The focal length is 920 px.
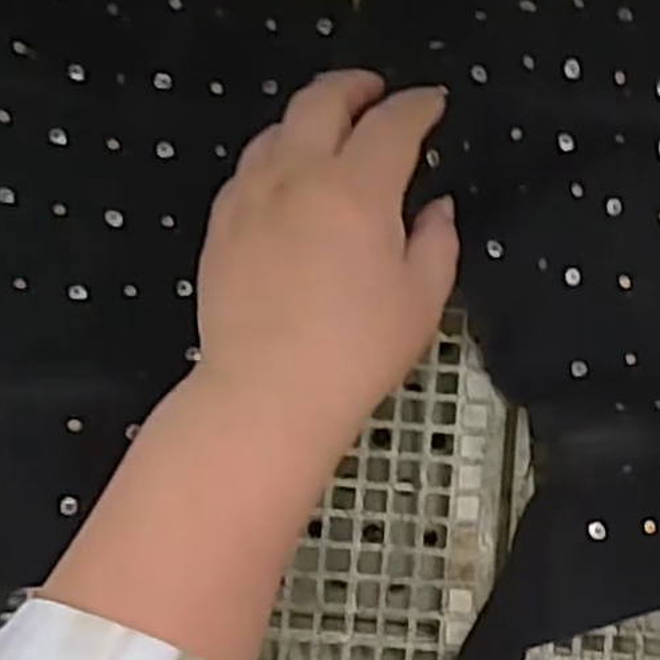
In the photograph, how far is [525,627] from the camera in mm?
365

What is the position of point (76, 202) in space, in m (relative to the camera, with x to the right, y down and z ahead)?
(-0.105, -0.051, 0.432)

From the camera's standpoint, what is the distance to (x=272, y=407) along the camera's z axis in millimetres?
287

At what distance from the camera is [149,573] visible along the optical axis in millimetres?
277

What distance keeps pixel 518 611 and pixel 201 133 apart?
0.249 m

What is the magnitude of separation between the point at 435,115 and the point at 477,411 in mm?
125

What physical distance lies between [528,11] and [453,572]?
242 millimetres

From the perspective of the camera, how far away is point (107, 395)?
0.366 meters

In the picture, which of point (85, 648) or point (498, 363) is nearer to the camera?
point (85, 648)

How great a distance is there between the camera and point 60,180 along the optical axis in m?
0.434

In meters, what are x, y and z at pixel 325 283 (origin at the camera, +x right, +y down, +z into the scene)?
(0.000, -0.014, 0.301)

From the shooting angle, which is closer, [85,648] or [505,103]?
[85,648]

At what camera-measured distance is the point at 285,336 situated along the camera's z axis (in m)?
0.294

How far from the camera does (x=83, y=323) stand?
0.421 meters

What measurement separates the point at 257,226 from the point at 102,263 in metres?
0.134

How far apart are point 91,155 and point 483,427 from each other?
0.206 metres

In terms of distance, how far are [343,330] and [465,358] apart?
0.363 feet

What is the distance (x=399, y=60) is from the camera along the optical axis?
0.402m

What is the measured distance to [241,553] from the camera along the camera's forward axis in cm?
27.9

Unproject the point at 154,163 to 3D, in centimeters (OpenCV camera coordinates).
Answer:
(-7.3, -6.9, 43.2)
